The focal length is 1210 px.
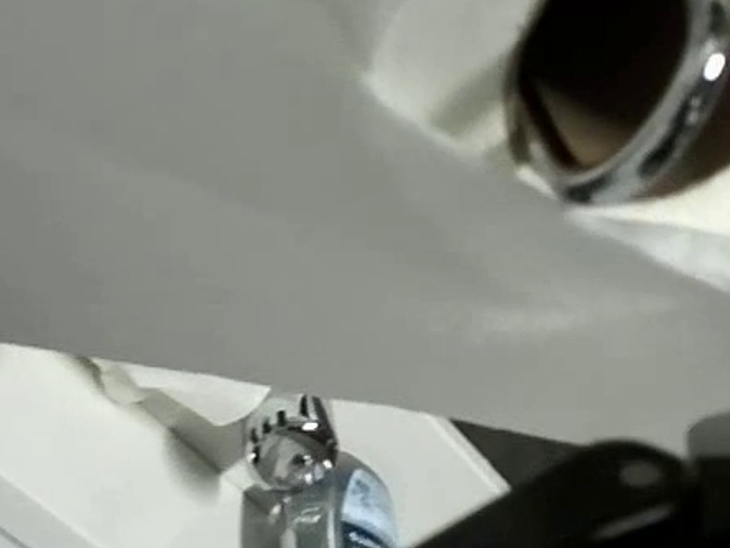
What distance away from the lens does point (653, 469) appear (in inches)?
4.61

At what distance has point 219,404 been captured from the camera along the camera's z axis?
56.5cm

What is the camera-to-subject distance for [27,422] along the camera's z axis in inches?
19.83

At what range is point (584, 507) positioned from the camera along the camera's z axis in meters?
0.11

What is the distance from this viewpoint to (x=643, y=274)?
0.17m

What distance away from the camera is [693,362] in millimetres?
179

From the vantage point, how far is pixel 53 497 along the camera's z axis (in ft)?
1.62

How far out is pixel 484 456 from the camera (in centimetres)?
65.7

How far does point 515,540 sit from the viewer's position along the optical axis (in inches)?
4.27
